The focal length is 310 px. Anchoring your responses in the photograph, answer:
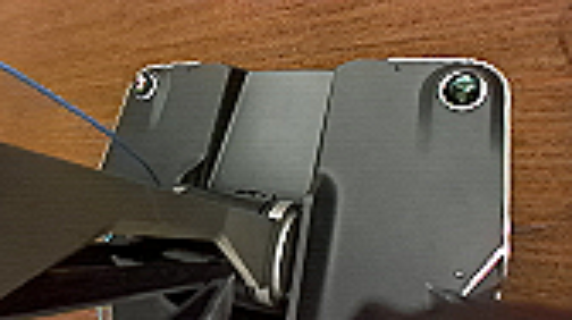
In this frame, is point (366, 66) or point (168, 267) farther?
point (366, 66)

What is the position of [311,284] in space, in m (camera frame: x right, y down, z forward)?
(0.034, 0.159, 0.393)

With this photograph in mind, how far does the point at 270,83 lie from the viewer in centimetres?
55.3

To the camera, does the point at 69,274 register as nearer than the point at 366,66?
Yes

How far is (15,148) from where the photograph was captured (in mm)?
159

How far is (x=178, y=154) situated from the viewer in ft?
1.72

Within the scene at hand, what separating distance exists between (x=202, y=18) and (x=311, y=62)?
1.055ft

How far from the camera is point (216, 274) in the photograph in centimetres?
27.3

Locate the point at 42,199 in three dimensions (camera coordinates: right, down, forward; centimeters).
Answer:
(-13.6, 2.2, 17.2)

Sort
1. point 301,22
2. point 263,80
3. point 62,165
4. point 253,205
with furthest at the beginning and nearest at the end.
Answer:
point 301,22 → point 263,80 → point 253,205 → point 62,165

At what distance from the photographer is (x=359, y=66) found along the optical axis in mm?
464

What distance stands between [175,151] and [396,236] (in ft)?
1.23

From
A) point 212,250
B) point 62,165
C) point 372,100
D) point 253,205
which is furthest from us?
point 372,100

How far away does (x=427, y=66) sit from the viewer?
432 millimetres

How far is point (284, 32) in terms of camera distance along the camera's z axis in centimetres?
65.3

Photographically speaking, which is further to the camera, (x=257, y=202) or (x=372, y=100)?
(x=372, y=100)

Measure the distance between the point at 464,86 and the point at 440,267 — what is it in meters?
0.23

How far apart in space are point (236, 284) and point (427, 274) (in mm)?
227

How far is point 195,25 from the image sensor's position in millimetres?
776

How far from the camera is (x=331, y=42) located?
1.961 feet

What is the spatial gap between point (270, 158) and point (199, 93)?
18.3 cm

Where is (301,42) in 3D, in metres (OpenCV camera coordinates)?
(0.032, -0.237, 0.619)

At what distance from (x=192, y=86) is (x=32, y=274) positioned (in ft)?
1.43
